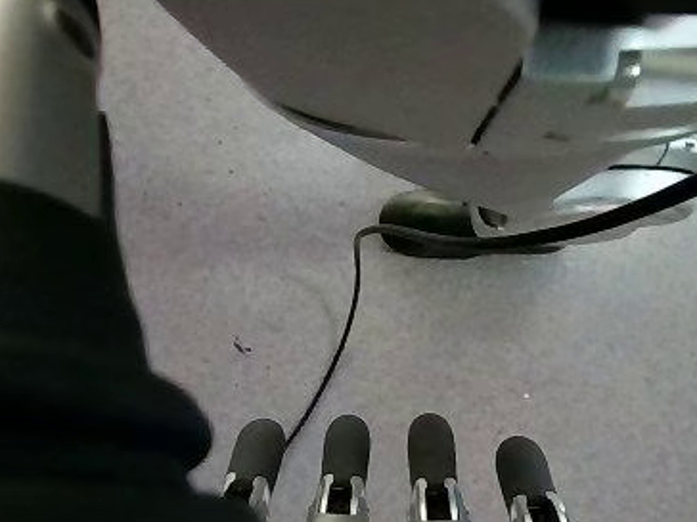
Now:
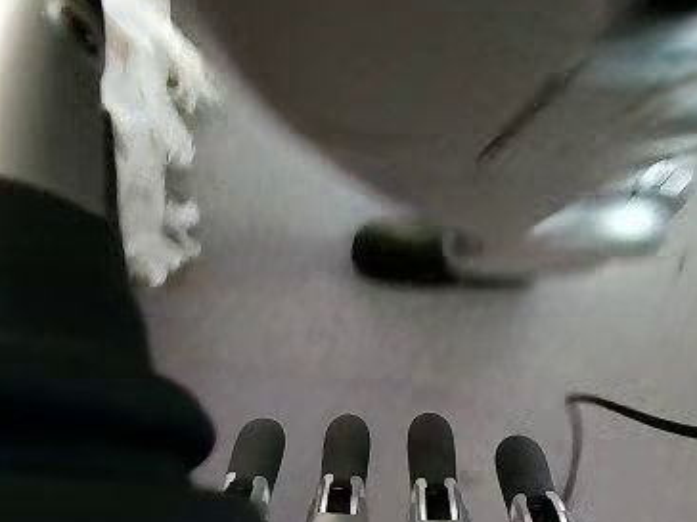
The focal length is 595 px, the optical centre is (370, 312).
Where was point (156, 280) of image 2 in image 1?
out of view
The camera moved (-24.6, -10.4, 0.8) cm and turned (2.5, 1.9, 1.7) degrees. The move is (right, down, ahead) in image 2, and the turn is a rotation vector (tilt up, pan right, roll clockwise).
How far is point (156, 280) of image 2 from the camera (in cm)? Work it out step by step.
Match in image 1: out of view, so can't triangulate
Estimated depth ≈ 56.1 cm
